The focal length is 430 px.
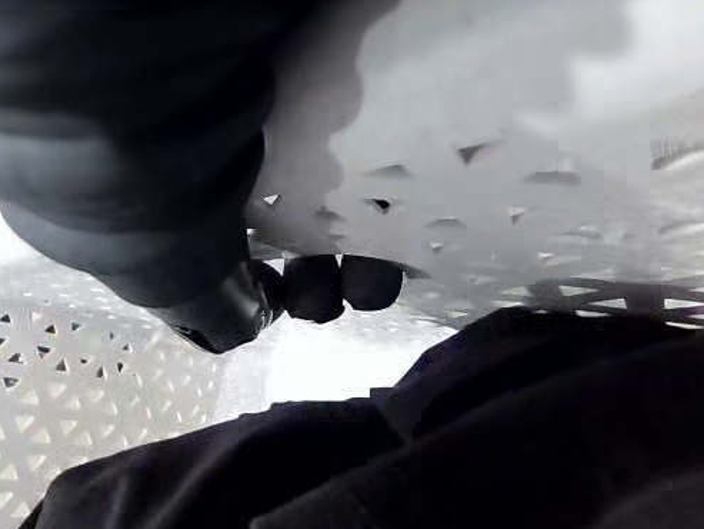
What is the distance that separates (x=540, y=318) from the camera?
0.105 meters

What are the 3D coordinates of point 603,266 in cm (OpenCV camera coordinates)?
(4.8, 0.0, 8.7)

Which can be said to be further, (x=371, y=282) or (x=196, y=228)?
(x=371, y=282)

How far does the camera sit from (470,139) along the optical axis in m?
0.065

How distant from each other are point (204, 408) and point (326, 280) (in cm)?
17.8

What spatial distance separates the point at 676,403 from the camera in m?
0.065

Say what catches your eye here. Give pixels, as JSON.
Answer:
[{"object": "black cloth", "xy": [444, 475]}]

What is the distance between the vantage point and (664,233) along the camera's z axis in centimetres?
7.5

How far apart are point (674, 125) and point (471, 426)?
46 millimetres

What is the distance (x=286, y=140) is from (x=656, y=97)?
0.048 metres

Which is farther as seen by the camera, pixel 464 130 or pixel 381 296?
pixel 381 296

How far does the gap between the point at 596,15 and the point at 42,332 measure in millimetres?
213

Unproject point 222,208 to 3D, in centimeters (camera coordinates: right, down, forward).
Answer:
(-1.8, -0.8, 6.0)

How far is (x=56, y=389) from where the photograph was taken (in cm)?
17.9

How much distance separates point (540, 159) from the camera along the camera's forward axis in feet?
0.217

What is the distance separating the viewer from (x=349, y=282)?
0.101 m

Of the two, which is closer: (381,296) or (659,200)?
(659,200)

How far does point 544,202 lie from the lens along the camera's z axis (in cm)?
7.3
